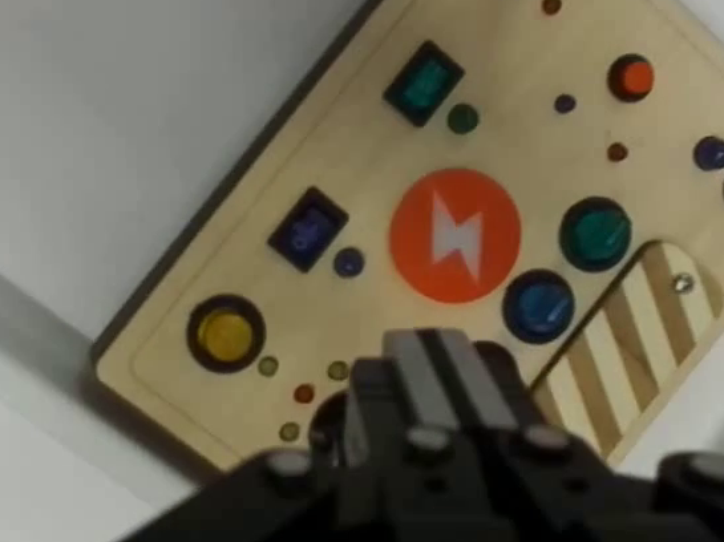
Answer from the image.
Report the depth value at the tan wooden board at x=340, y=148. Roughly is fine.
around 0.28 m
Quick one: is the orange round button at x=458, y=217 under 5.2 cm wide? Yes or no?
yes
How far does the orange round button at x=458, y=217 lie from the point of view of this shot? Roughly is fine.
around 0.28 m
